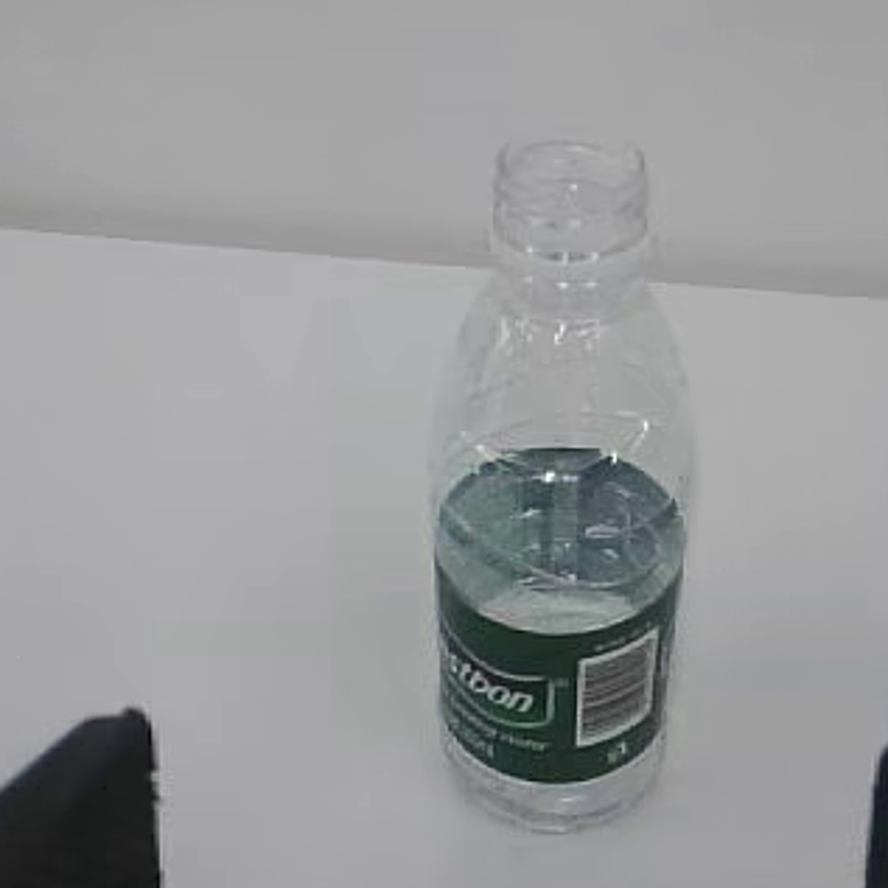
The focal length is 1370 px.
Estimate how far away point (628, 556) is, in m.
0.290
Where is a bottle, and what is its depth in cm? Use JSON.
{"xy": [561, 449], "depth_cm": 27.9}
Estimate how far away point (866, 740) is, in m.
0.370
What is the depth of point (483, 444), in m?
0.284
